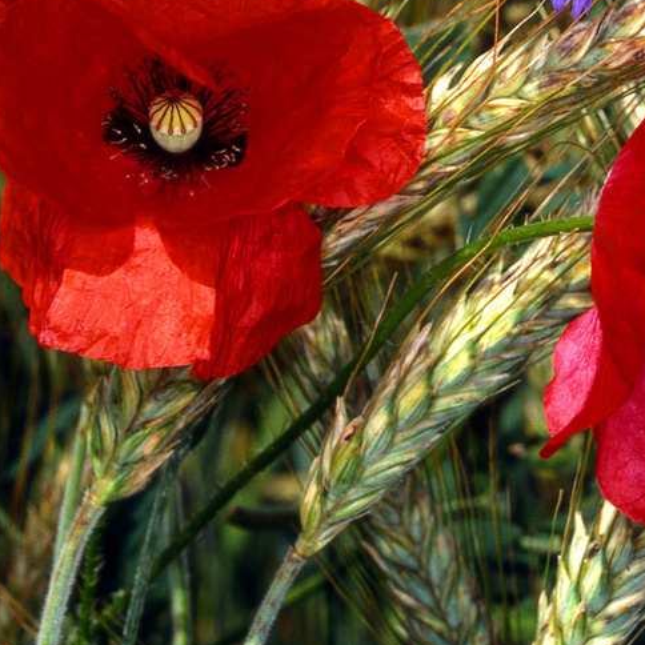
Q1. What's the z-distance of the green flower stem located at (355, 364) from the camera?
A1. approximately 26.7 cm

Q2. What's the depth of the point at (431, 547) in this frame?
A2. approximately 29.4 cm

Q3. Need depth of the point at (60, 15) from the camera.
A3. approximately 25.5 cm

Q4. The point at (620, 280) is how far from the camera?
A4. approximately 23.8 cm

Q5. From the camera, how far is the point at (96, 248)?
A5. approximately 25.3 cm

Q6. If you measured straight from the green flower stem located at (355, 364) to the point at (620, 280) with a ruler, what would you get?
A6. approximately 4.7 cm

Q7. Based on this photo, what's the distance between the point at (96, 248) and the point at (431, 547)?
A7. approximately 7.7 cm

